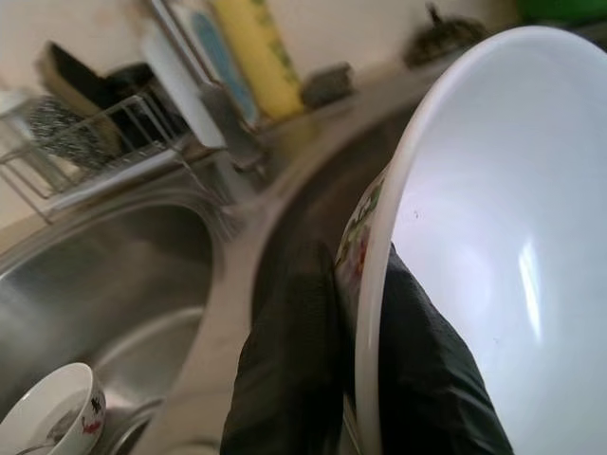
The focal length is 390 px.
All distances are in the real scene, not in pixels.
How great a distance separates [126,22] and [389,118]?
29.1 centimetres

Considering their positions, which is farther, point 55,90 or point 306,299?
point 55,90

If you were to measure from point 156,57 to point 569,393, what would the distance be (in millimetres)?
386

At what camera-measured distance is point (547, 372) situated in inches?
5.28

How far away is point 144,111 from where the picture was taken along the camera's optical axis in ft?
1.295

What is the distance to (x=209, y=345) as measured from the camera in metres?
0.196

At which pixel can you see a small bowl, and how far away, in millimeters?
[52, 412], 413 millimeters

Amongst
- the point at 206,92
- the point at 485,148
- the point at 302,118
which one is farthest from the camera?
the point at 302,118

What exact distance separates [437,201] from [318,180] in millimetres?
189

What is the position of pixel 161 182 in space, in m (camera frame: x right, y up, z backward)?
(-0.155, 0.044, -0.419)

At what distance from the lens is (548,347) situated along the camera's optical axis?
0.137m

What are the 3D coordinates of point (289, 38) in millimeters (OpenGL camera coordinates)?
(-15, 193, -400)

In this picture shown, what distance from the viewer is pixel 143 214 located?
1.294ft

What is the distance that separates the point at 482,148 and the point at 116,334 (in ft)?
1.522

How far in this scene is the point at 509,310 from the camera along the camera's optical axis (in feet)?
0.462

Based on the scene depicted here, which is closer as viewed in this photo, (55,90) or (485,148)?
(485,148)

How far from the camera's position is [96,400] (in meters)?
0.404

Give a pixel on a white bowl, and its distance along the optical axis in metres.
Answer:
(484, 257), 0.138 metres

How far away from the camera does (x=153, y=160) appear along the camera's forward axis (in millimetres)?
413
